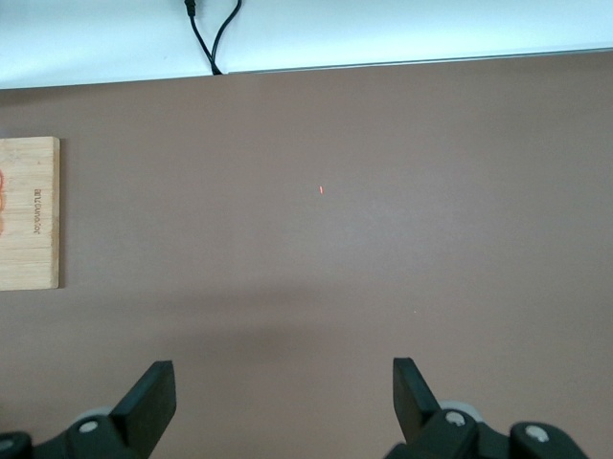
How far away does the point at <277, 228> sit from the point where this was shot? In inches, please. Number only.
22.4
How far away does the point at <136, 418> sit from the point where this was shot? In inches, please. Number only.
4.6
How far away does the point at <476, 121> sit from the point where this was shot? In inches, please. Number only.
22.4
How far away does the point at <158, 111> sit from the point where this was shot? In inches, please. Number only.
23.2
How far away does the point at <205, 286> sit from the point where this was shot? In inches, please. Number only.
22.3
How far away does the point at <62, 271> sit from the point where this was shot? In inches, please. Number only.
22.6
